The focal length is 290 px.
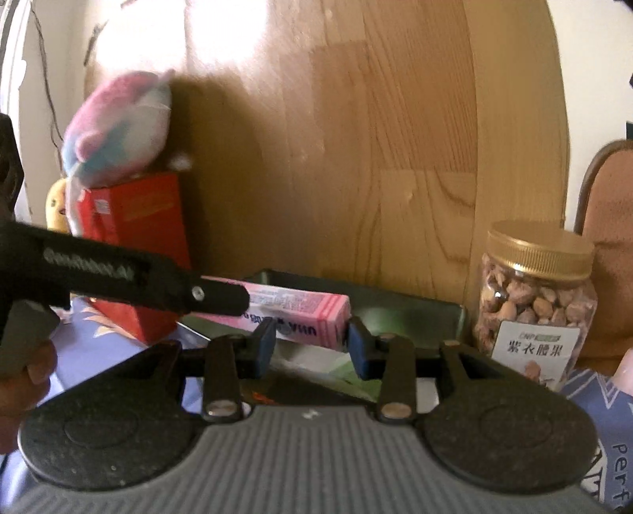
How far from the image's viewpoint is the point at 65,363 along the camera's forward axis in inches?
9.76

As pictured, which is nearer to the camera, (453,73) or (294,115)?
(453,73)

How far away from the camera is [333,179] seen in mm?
271

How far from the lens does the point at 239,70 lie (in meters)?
0.267

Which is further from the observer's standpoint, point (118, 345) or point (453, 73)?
point (118, 345)

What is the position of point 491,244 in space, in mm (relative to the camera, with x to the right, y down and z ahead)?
(128, -7, 179)

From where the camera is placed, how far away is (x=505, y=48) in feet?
0.503

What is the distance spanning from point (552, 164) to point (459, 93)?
99 millimetres

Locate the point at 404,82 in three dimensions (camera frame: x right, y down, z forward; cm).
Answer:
(8.0, -14.1, 20.5)

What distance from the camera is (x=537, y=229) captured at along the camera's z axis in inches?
6.85

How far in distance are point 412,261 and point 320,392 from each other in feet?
0.543

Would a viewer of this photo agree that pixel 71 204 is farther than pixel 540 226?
Yes

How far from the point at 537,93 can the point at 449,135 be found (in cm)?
9.3

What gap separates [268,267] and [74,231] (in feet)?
0.767

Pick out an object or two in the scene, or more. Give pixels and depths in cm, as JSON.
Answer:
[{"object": "red gift box", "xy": [149, 216], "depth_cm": 29.5}]

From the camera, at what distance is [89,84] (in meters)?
0.402

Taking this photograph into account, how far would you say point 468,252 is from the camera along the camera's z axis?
0.239 meters

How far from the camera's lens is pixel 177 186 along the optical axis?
1.067ft
